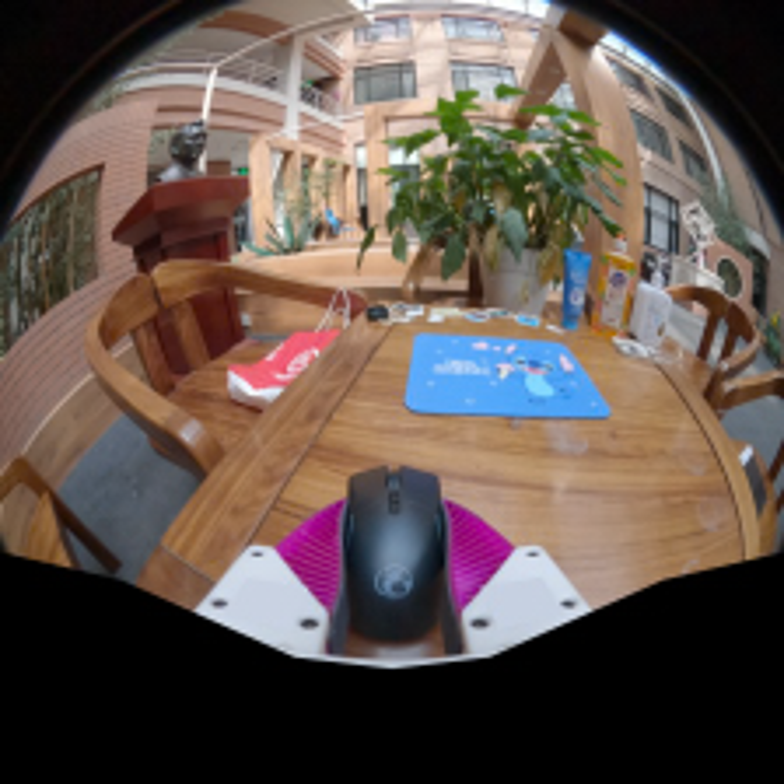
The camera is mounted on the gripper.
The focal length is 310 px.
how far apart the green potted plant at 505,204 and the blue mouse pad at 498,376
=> About 0.723 meters.
